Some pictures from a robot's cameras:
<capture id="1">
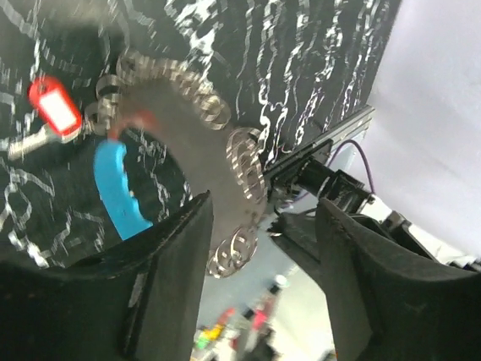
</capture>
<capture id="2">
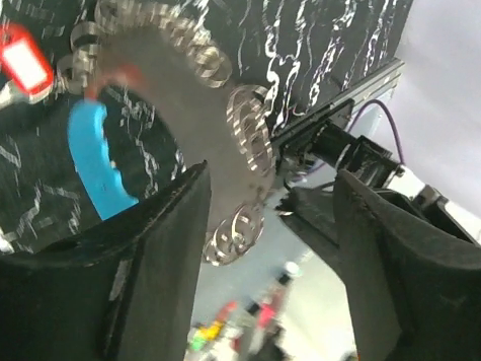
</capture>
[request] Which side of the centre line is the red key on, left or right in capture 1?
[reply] left
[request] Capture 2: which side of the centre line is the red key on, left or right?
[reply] left
